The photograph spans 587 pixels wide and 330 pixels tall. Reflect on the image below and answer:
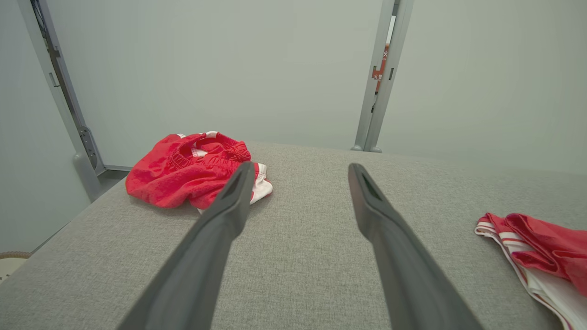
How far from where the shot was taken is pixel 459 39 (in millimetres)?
597

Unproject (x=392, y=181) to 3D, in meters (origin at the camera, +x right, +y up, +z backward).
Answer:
(0.157, -0.026, -0.355)

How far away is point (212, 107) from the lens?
2.412 feet

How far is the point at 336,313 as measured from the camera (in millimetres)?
191

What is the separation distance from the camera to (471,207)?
309mm

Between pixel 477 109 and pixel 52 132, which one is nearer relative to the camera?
pixel 52 132

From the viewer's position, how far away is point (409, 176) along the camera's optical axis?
37.5 cm

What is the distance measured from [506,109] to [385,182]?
0.656 m

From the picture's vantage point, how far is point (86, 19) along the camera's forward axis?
617mm

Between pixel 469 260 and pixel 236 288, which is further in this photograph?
pixel 469 260

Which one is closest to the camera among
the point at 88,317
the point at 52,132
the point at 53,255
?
the point at 88,317

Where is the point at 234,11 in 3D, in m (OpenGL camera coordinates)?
(-0.159, 0.420, -0.598)

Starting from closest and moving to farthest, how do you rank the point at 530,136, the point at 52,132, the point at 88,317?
the point at 88,317
the point at 52,132
the point at 530,136

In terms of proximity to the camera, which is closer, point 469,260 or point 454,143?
point 469,260

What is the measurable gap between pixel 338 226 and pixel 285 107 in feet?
1.728

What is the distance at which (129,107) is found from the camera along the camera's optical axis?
0.747 m

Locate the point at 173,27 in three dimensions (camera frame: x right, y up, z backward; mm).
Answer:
(-340, 392, -623)

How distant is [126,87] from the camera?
2.344 ft

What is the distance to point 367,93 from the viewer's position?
0.690 metres

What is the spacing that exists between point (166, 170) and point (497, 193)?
19.43 inches

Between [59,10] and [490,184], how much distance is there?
1152 millimetres

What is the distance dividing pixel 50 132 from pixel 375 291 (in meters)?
0.770

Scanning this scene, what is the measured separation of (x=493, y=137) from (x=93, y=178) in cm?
126.5
